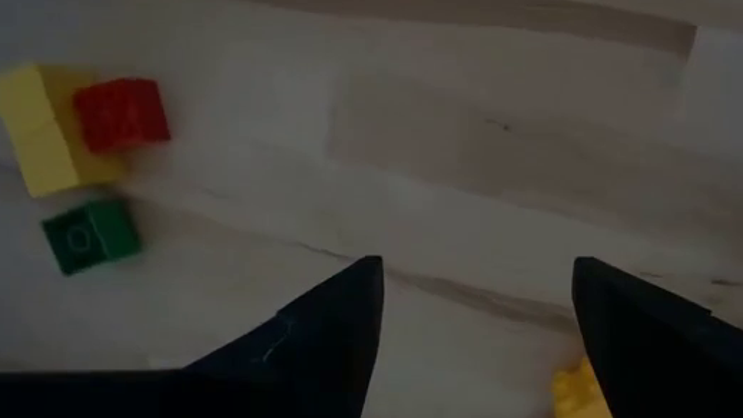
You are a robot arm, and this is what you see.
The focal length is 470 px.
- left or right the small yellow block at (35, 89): left
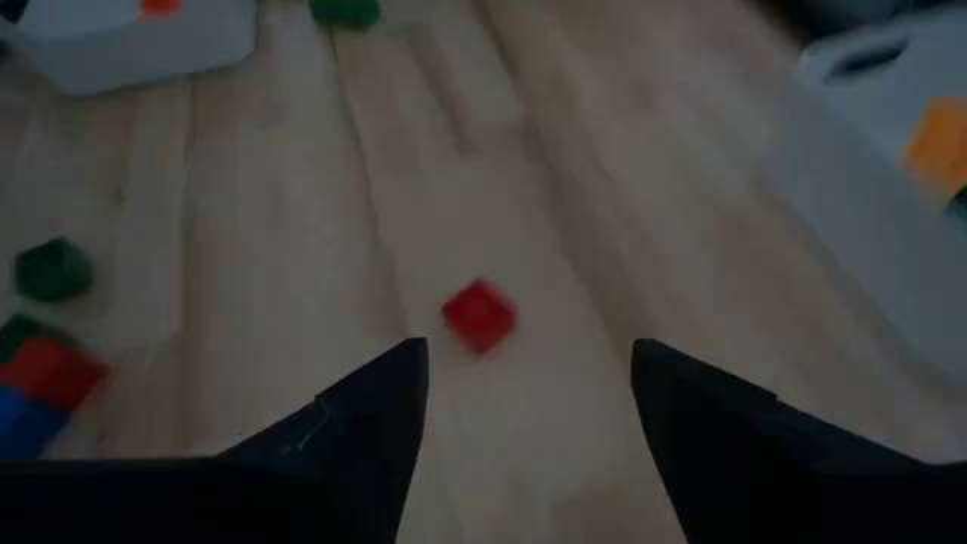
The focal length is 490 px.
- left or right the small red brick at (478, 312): left
